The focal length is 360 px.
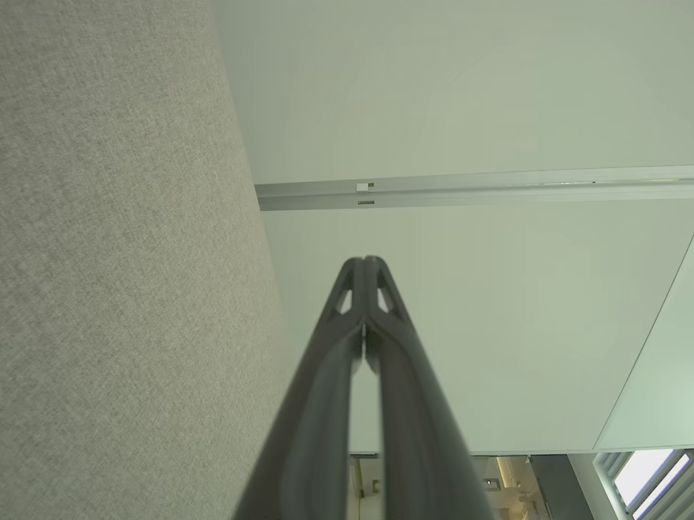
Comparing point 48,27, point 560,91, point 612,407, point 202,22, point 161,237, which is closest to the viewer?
point 48,27

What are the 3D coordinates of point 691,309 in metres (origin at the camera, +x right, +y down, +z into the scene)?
(0.861, 0.125, 0.838)

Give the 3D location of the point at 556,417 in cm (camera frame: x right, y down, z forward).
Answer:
(66.6, 50.1, 110.8)

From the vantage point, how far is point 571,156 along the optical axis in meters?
0.661

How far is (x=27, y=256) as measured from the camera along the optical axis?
0.143 meters

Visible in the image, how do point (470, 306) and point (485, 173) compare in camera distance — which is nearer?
point (485, 173)

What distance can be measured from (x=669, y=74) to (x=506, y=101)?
276mm

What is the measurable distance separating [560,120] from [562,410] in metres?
0.911

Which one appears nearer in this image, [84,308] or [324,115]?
[84,308]

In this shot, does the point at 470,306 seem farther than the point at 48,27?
Yes

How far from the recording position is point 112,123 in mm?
186

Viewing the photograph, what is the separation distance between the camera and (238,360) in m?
0.342

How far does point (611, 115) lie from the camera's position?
61.1 centimetres

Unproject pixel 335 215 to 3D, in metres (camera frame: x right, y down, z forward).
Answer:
(-0.023, -0.099, 0.782)

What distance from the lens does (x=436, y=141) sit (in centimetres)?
66.8

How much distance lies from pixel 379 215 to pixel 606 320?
65.5 centimetres

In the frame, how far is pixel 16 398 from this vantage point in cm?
14.0

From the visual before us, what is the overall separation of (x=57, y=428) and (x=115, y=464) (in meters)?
0.048

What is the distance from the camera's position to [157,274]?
0.223m

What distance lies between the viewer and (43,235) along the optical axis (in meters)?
0.149

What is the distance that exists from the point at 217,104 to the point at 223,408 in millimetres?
269

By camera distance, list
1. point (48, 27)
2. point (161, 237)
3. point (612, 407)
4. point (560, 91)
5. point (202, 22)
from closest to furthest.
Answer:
1. point (48, 27)
2. point (161, 237)
3. point (202, 22)
4. point (560, 91)
5. point (612, 407)

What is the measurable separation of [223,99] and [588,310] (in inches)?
37.28
